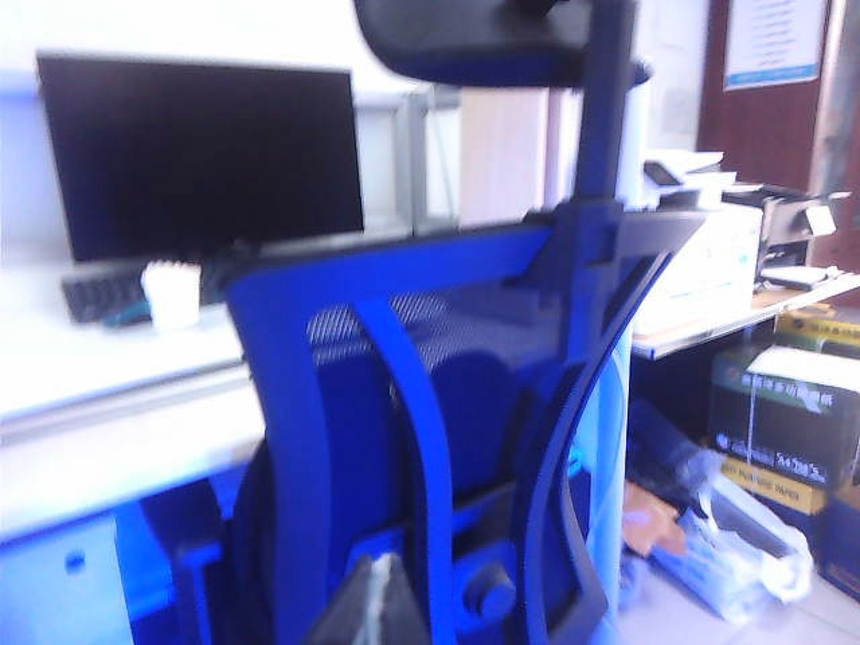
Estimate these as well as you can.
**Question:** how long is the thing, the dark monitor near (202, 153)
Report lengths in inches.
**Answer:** Approximately 19.5 inches.

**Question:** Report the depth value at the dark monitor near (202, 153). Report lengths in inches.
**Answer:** Around 40.7 inches.

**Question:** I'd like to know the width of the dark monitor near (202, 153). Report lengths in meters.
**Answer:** I'd say 0.317 meters.

